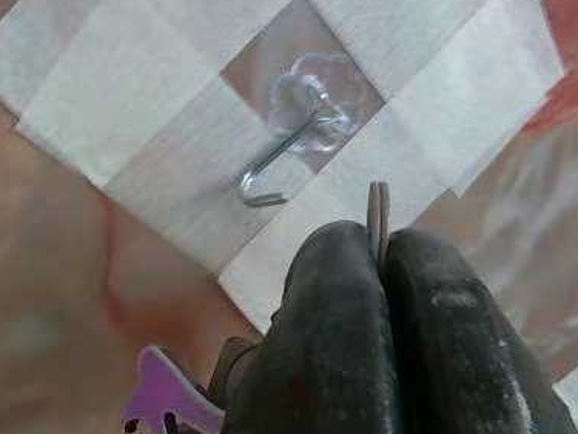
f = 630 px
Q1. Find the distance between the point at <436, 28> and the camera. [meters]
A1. Approximately 0.134 m

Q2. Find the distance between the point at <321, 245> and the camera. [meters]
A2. Approximately 0.088 m

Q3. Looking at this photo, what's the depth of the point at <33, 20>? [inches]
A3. Approximately 4.2 in

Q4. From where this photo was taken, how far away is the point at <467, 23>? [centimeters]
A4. Approximately 13.5 cm

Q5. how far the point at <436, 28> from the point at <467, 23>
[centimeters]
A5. Approximately 0.8 cm

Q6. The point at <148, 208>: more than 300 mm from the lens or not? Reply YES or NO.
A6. NO

